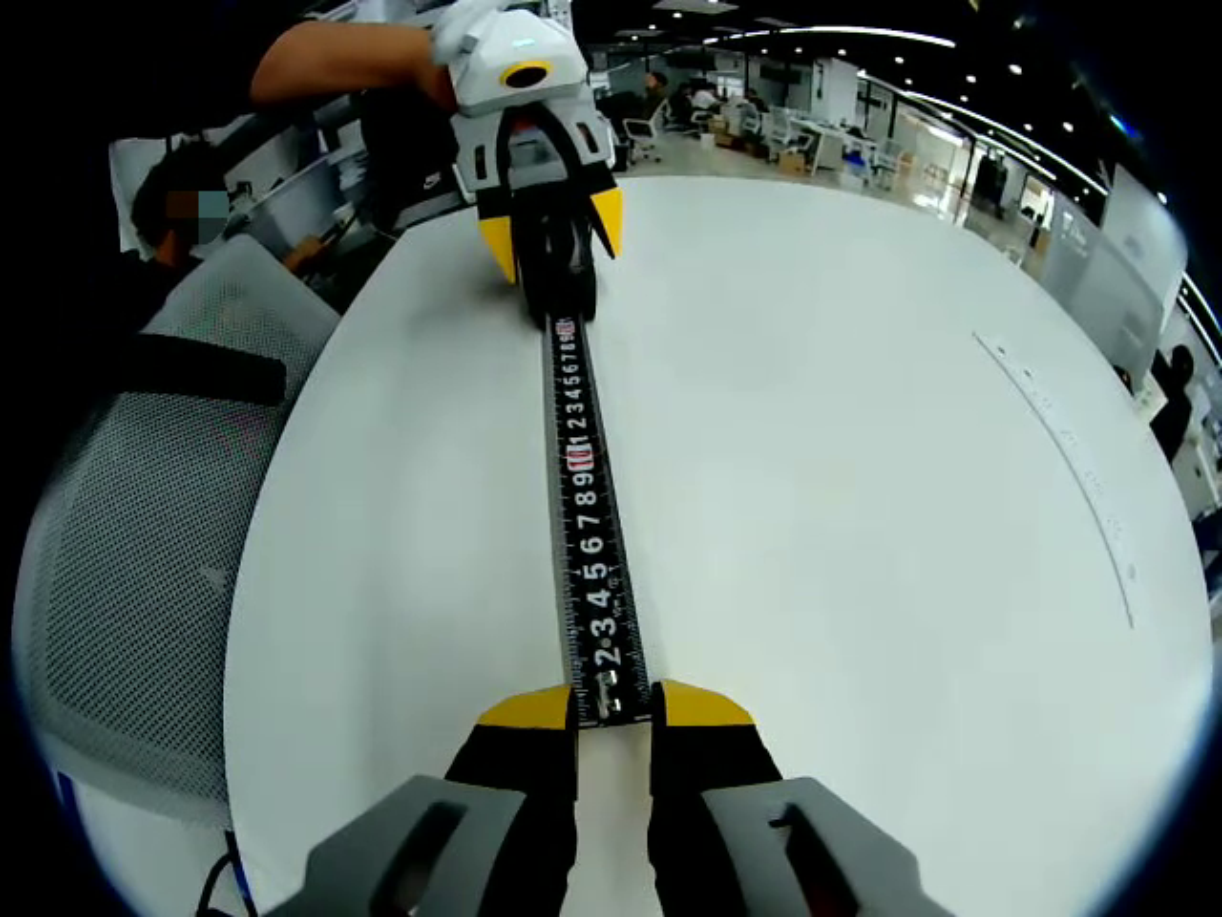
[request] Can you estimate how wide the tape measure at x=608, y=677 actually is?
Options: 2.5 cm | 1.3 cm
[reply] 2.5 cm
